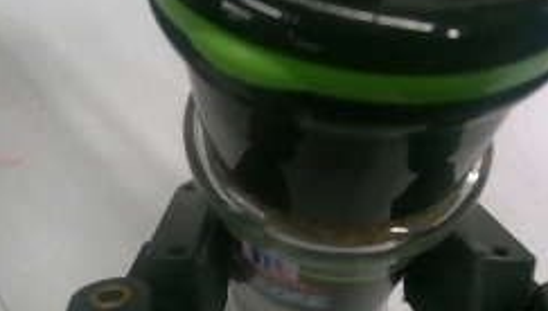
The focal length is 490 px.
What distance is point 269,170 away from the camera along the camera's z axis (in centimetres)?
4.6

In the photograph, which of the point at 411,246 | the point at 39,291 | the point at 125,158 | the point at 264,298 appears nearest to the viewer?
the point at 411,246

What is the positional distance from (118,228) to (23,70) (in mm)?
78

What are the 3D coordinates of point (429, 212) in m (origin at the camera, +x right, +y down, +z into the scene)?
(0.017, 0.006, 0.054)

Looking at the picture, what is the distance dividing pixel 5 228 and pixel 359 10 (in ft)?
0.474

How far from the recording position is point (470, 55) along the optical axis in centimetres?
3.2

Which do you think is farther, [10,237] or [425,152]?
[10,237]

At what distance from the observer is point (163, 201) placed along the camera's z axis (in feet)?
0.491

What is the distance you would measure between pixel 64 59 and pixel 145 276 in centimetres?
14.4

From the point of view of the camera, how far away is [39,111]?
0.555ft

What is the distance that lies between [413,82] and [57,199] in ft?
0.460

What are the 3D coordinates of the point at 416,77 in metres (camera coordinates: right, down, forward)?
(0.009, -0.005, 0.033)

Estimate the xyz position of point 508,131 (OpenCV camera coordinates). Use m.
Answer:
(0.078, -0.008, 0.164)

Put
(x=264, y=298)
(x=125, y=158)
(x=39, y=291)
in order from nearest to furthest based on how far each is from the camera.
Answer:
1. (x=264, y=298)
2. (x=39, y=291)
3. (x=125, y=158)

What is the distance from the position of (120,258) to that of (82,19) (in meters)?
0.105

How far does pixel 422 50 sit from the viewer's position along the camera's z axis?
0.032 m

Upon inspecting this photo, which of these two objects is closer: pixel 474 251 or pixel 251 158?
pixel 251 158

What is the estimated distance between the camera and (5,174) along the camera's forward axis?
0.155 metres

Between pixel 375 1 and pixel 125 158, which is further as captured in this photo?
pixel 125 158

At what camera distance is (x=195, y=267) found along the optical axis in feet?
0.204

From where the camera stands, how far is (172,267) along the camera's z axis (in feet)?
0.203

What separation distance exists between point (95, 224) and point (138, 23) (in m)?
0.087

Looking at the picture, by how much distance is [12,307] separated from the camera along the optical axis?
13.1 cm
